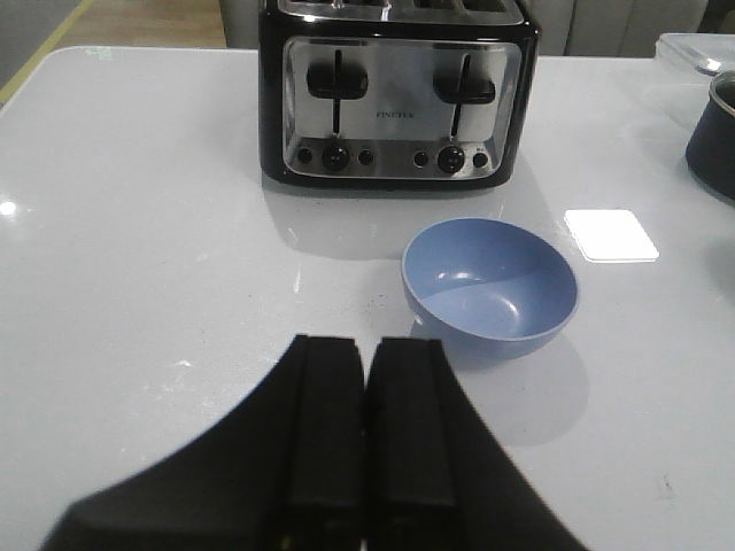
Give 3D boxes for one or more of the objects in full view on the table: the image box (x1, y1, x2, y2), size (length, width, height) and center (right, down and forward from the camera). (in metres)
1. blue bowl: [402, 218, 578, 359], [0.133, 0.130, 0.059], [0.093, 0.018, 0.449] m

